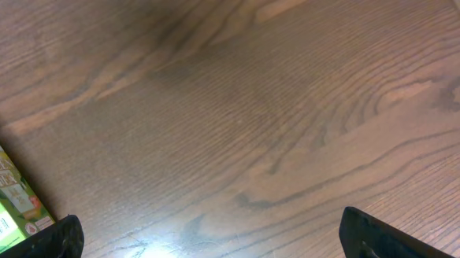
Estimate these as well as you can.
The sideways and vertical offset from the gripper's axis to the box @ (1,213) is 19.0 centimetres left and 8.9 centimetres down.
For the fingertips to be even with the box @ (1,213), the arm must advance 11.3 centimetres.
